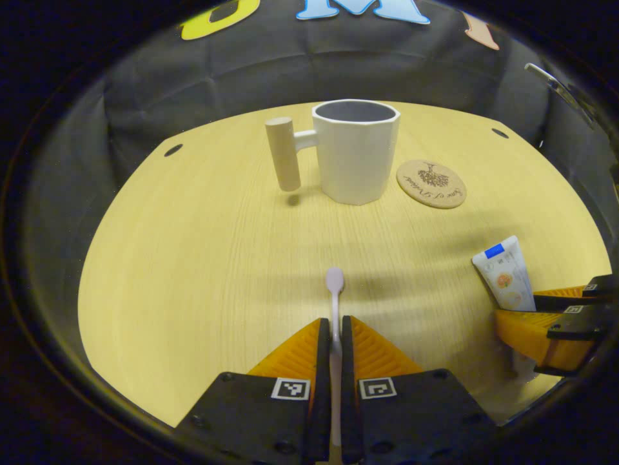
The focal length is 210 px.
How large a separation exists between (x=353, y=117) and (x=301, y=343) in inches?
9.47

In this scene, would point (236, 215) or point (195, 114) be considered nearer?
point (236, 215)

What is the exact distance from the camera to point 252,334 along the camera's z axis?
15.2 centimetres

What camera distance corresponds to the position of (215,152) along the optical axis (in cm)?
34.9

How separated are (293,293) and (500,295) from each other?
197 mm

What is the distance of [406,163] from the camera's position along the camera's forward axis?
9.89 inches

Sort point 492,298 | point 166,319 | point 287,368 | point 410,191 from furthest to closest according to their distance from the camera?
point 410,191 > point 166,319 > point 492,298 > point 287,368

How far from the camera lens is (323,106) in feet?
0.559

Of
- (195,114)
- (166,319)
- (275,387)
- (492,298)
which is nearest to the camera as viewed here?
(275,387)

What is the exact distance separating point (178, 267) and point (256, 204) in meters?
0.127

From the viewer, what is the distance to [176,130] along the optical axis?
0.566m

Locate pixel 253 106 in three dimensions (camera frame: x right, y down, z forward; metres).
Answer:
(-0.184, -0.442, 0.512)

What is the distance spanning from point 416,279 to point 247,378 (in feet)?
0.522

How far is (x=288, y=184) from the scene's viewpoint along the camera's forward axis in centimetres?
19.8

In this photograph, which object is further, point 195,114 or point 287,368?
point 195,114

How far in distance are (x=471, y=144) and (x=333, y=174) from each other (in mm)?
336

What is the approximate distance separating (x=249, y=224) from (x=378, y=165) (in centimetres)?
15.2

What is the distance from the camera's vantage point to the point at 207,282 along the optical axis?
0.187 meters

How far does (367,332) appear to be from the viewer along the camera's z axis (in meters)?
0.109

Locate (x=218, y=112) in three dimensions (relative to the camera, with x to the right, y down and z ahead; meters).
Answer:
(-0.310, -0.446, 0.526)

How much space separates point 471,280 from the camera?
14.9 cm

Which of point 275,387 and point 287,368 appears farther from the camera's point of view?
point 287,368

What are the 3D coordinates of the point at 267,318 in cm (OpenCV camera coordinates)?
(-3.7, 8.2, 16.0)
